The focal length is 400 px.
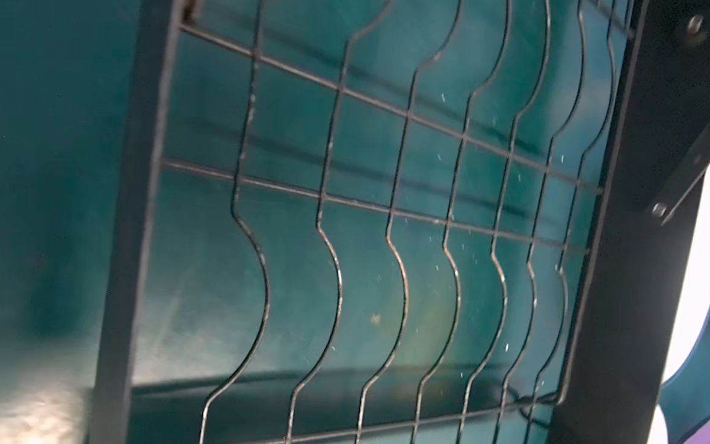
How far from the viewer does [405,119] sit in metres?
0.193

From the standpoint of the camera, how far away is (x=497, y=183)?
24.4cm

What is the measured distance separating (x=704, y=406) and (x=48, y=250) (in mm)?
701

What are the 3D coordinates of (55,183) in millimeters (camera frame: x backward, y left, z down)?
(-117, 95, -11)

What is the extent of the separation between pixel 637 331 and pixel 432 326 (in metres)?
0.165

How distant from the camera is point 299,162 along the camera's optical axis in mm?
164

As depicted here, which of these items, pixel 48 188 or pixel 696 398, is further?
pixel 696 398

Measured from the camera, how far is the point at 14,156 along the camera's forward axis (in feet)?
0.361

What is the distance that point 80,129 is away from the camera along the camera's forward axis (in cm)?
12.0

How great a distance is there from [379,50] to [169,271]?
0.398 ft

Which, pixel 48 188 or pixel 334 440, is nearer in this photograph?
pixel 48 188

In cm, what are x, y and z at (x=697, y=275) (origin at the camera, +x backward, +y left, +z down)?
(-42.9, -31.5, 5.0)

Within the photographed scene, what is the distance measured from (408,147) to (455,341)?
0.361ft

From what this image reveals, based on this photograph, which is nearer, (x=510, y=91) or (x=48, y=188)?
(x=48, y=188)

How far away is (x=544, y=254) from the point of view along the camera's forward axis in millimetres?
288

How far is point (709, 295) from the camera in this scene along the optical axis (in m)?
0.442

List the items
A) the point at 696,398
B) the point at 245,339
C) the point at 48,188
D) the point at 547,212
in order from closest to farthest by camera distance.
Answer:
the point at 48,188 < the point at 245,339 < the point at 547,212 < the point at 696,398

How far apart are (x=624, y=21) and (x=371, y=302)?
26.2 cm

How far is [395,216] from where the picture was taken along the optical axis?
0.196 metres

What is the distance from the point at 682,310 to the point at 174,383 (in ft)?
1.519

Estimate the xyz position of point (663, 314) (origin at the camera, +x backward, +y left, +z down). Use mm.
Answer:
(-291, -196, 58)

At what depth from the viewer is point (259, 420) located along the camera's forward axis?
165 millimetres

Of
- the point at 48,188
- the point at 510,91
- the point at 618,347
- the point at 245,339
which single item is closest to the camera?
the point at 48,188
